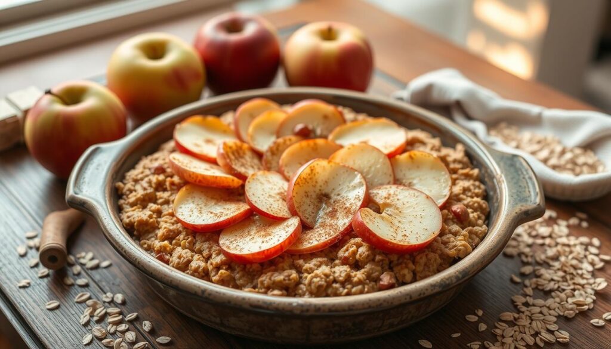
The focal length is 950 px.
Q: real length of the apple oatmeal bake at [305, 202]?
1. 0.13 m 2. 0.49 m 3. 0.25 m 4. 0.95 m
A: 3. 0.25 m
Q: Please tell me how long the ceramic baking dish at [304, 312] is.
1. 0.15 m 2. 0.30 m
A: 2. 0.30 m
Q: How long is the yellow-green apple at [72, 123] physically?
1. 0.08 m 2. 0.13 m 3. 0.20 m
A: 1. 0.08 m
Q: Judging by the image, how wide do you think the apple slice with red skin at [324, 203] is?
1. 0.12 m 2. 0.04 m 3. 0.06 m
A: 3. 0.06 m
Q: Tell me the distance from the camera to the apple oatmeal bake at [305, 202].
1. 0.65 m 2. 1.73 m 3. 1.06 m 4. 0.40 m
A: 1. 0.65 m
